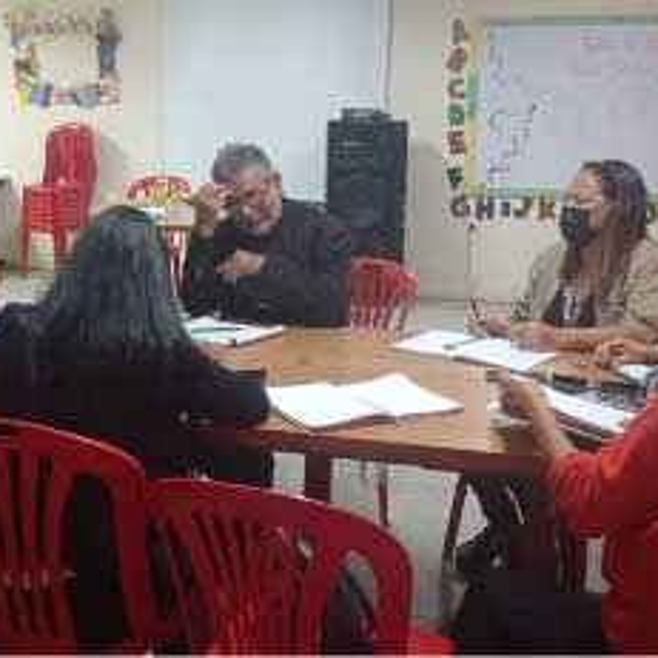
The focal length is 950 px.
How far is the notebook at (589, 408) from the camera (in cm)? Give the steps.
Edges: (544, 389), (632, 418)
Physical span ≈ 17.4 cm
Span in the image = sqrt((632 - 544)^2 + (418 - 389)^2) = 93 px
Depth = focal length * physical span / span in the image = 950 * 17.4 / 93 = 177.7 cm
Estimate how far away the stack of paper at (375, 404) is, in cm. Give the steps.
Edges: (272, 410), (437, 393)
Physical span ≈ 33.1 cm
Span in the image = sqrt((437 - 272)^2 + (410 - 393)^2) = 166 px
Depth = focal length * physical span / span in the image = 950 * 33.1 / 166 = 189.4 cm
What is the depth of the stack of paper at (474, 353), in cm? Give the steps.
Edges: (406, 337), (545, 362)
Physical span ≈ 34.5 cm
Span in the image = sqrt((545 - 406)^2 + (362 - 337)^2) = 141 px
Depth = focal length * physical span / span in the image = 950 * 34.5 / 141 = 232.4 cm
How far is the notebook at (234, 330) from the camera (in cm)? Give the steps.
Edges: (185, 323), (280, 335)
Physical span ≈ 24.7 cm
Span in the image = sqrt((280 - 185)^2 + (335 - 323)^2) = 96 px
Depth = focal length * physical span / span in the image = 950 * 24.7 / 96 = 244.4 cm
